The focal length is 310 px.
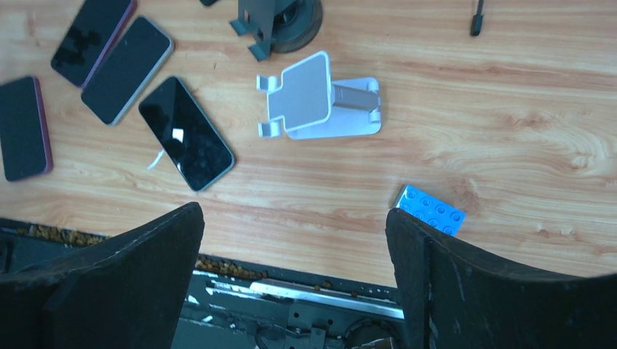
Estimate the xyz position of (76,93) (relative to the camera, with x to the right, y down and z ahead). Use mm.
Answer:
(-325, -112, 437)

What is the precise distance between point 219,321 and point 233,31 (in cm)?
36.7

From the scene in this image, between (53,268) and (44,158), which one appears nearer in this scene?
(53,268)

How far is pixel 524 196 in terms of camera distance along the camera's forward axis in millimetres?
334

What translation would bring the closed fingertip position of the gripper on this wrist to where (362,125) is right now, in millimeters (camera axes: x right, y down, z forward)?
(72, -72, 209)

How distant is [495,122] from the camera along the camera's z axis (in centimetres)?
34.2

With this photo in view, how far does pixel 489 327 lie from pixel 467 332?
1.0 cm

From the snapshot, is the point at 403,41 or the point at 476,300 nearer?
the point at 476,300

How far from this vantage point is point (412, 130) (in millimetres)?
357

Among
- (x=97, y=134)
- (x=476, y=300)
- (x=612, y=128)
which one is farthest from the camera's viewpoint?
(x=97, y=134)

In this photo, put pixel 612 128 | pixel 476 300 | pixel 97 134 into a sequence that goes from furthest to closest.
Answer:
pixel 97 134, pixel 612 128, pixel 476 300

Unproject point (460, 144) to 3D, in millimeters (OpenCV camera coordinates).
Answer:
(173, -32, 348)

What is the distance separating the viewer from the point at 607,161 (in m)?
0.322

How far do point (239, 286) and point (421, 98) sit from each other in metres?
0.314

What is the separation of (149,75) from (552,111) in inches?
18.98

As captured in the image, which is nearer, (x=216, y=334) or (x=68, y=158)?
(x=216, y=334)

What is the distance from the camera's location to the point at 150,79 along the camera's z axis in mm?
415

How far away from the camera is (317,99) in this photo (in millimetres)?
285

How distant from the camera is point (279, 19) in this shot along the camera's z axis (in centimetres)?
37.1

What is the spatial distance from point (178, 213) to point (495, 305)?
0.111 m

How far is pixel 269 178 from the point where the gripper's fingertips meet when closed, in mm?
238

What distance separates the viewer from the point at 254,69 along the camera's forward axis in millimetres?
393

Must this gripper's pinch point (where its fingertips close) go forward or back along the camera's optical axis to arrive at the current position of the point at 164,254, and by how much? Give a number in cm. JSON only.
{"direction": "back", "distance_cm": 4.0}

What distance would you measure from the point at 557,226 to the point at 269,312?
335 millimetres

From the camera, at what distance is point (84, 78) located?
427 millimetres

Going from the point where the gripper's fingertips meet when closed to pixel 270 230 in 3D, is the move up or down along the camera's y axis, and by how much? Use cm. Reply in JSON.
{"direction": "down", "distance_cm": 5.2}

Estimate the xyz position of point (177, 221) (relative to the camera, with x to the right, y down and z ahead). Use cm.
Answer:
(-5.0, 1.9, 12.1)
